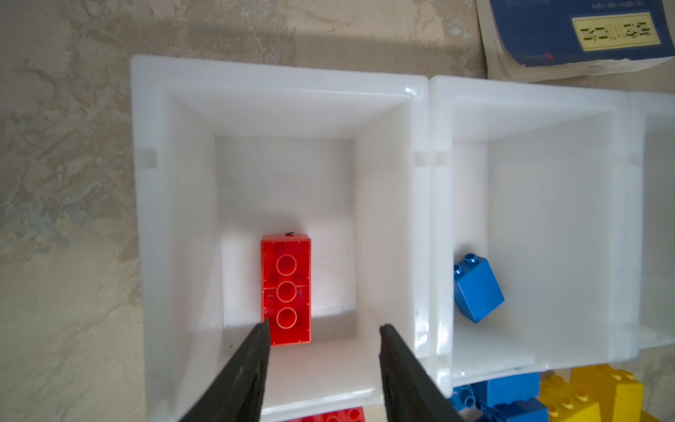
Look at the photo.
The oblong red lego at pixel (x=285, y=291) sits 15.3 cm from the camera.
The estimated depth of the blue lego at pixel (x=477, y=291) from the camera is 18.6 cm.
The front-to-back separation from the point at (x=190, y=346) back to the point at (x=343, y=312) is 7.5 cm.
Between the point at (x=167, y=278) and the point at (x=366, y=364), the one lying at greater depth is the point at (x=366, y=364).
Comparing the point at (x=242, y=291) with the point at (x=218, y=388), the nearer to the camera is the point at (x=218, y=388).
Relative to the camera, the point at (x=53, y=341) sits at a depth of 15.0 cm.
